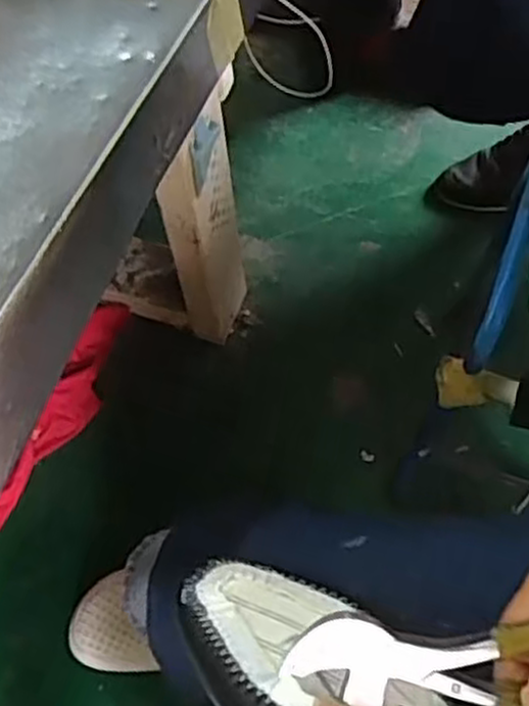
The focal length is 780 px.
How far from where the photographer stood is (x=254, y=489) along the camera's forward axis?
103.6 centimetres

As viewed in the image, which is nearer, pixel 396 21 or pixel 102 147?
pixel 102 147

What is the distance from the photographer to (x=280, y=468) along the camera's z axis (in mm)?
1045

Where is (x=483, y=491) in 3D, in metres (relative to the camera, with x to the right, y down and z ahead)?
(0.244, 0.154, 0.886)

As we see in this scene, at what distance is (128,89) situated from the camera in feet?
1.332

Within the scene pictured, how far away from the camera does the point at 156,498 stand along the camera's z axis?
3.403 feet

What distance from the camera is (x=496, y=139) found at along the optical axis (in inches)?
46.75

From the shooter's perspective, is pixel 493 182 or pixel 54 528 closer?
pixel 54 528

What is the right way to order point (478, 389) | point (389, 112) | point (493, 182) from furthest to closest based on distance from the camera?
1. point (389, 112)
2. point (493, 182)
3. point (478, 389)

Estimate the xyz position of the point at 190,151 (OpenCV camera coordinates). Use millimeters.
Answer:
(-75, -203, 776)

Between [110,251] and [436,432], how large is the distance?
0.730m

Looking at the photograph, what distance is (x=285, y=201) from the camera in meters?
1.255

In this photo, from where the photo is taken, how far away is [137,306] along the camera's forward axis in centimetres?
108.7

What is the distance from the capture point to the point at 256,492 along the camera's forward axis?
1.033 m

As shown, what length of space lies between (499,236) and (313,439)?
421mm

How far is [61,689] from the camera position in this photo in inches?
36.16

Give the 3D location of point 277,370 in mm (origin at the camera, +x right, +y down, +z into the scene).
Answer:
(18, 24, 1102)

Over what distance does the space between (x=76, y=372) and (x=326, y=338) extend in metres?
0.353

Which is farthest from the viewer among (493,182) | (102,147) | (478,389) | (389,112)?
(389,112)

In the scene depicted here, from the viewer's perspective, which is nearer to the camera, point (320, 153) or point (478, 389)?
point (478, 389)

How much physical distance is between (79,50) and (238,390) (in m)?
0.712

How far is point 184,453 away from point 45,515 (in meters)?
0.196

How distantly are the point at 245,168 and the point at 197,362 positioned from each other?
386mm
